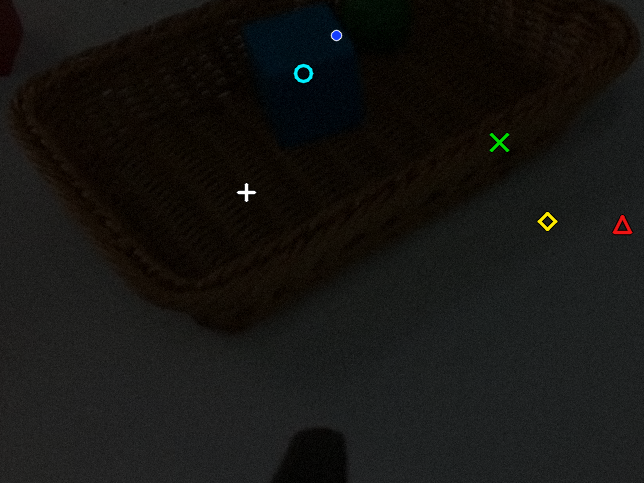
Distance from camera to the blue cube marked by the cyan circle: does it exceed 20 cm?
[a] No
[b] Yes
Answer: [b]
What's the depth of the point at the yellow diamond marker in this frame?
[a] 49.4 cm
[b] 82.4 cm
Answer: [a]
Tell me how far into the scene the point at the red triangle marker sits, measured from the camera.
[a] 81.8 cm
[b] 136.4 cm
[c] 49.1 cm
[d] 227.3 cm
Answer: [c]
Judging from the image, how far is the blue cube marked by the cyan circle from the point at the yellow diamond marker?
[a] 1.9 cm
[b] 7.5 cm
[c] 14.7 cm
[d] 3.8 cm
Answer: [c]
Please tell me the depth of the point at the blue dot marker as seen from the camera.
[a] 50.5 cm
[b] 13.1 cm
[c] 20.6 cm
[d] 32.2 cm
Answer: [a]
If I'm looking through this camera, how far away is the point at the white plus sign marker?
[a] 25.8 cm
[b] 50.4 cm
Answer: [b]
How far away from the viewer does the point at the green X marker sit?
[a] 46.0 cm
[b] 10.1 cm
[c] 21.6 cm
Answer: [a]
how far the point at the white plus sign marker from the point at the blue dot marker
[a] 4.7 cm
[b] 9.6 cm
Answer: [b]
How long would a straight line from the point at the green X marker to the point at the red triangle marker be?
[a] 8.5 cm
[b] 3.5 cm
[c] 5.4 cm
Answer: [a]
